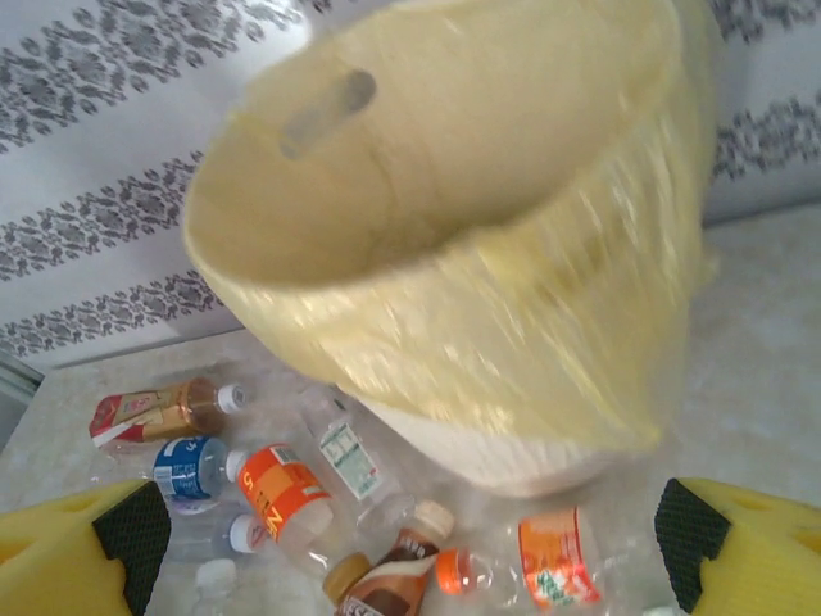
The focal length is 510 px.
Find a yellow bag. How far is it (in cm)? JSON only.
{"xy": [513, 321], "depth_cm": 17.3}
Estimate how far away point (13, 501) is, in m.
0.642
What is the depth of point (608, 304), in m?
0.178
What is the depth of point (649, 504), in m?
0.371
